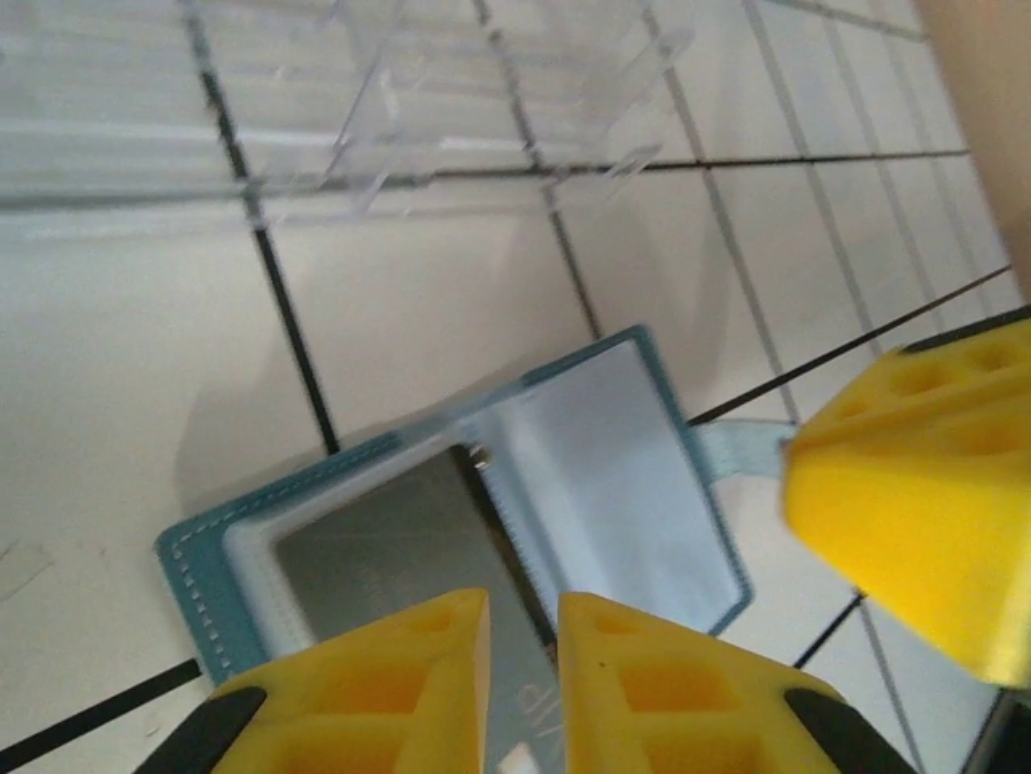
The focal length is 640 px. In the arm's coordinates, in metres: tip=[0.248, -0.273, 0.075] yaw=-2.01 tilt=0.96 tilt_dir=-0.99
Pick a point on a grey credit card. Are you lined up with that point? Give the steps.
Grey credit card: pixel (379, 550)
Where the gripper would land, going straight down: (362, 612)
Offset right in the image ~ 0.003 m
Offset up in the image ~ 0.012 m
Image right, in the arm's axes = (cos(yaw), sin(yaw)) = (cos(-2.01), sin(-2.01)) = (-0.425, -0.905)
Image up, in the arm's axes = (-sin(yaw), cos(yaw)) = (0.905, -0.425)
Move = offset right * image right + offset up * image up = 0.003 * (-0.425, -0.905) + 0.012 * (0.905, -0.425) = (0.010, -0.008) m
New position = tip + move = (0.248, -0.273) + (0.010, -0.008) = (0.258, -0.281) m
Length of the move = sqrt(0.010**2 + (-0.008)**2) = 0.013 m
Lined up (within 0.02 m)? 0.013 < 0.02, so yes
